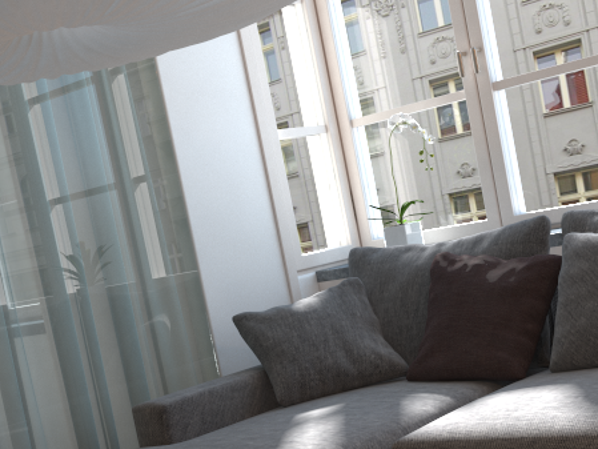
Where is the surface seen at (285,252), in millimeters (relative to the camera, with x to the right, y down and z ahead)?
(-52, 111, 4600)

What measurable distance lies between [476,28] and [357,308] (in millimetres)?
1210

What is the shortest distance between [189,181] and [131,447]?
0.99m

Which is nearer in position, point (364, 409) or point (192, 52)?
point (364, 409)

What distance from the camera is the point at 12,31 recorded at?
7.16 ft

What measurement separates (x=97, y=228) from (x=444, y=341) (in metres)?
1.21

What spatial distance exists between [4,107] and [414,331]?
1.50 m

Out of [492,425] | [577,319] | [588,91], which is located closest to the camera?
[492,425]

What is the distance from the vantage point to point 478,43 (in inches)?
177

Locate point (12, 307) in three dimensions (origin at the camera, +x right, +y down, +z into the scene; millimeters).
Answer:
(-884, 256, 3646)

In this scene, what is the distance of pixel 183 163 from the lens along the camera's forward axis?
14.0ft

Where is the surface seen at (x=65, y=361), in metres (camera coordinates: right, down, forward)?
(-0.75, 0.44, 3.76)

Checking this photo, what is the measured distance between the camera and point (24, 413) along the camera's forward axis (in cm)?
361

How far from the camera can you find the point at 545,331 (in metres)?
3.69

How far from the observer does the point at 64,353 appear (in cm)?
376

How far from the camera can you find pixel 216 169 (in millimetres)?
4403

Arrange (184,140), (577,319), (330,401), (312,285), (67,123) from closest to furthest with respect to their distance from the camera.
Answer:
(577,319) → (330,401) → (67,123) → (184,140) → (312,285)

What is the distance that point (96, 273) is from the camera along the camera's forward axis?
391 centimetres

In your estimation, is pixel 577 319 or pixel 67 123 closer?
pixel 577 319

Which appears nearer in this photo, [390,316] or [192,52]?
[390,316]

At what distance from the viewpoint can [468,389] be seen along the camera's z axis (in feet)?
11.5

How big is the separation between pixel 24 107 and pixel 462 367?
1.60 metres

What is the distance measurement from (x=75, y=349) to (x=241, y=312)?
78 centimetres
